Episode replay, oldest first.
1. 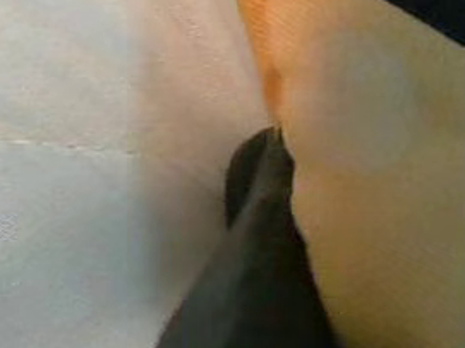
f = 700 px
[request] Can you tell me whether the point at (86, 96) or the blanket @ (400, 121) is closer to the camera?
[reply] blanket @ (400, 121)
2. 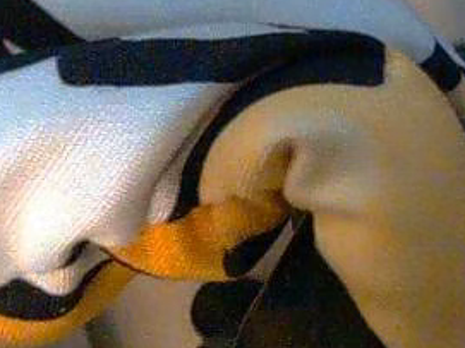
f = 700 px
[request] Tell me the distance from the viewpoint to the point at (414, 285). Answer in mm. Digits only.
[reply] 60
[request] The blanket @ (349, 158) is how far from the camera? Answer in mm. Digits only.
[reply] 61
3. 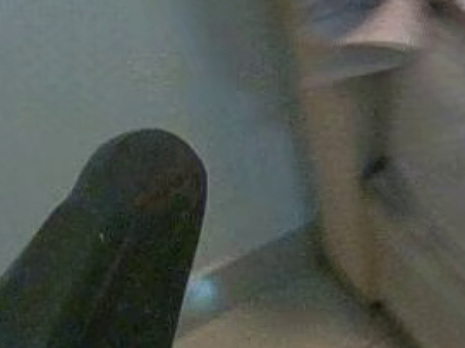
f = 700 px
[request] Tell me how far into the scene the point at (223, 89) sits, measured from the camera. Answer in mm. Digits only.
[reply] 873
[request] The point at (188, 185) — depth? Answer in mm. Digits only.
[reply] 98
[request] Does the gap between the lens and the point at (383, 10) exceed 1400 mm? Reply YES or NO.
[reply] NO
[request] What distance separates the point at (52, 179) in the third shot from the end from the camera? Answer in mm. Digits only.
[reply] 97
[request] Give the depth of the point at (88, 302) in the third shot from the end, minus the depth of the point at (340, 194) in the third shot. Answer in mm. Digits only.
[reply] -791
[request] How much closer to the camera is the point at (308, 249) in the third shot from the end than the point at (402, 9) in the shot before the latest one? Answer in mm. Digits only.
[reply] 36
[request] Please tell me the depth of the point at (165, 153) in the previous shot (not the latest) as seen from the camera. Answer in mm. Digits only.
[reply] 70
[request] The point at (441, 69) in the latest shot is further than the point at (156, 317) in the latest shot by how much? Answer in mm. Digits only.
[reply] 505
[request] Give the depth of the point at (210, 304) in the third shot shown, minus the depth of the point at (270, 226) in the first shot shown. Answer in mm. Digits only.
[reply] 978
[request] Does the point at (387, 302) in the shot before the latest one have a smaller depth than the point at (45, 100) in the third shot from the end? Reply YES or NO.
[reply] YES
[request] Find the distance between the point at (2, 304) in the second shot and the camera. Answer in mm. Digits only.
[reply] 86
